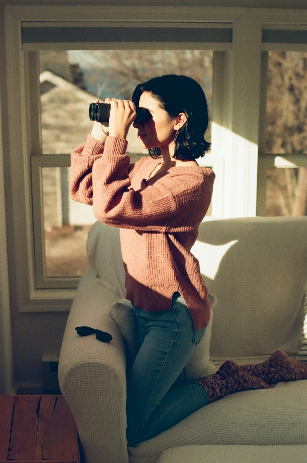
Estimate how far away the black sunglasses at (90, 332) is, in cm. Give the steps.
Endpoints: (75, 329), (112, 339)
Physical span: about 12.9 cm
Span in the image = sqrt((112 - 75)^2 + (339 - 329)^2) = 38 px
Focal length: about 460 px
Distance = focal length * physical span / span in the image = 460 * 12.9 / 38 = 156.2 cm
